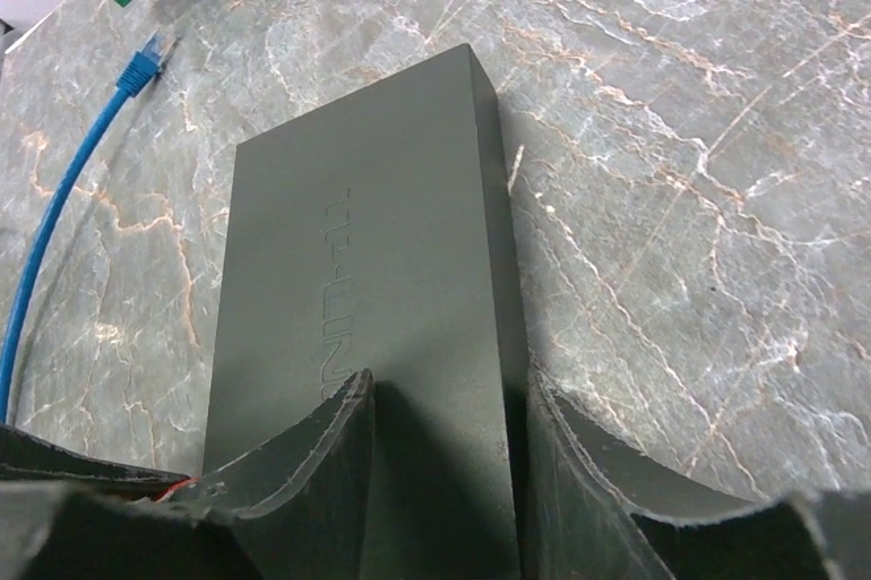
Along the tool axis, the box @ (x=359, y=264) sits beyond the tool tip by 3.8 cm.
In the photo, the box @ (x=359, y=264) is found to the left of the gripper.
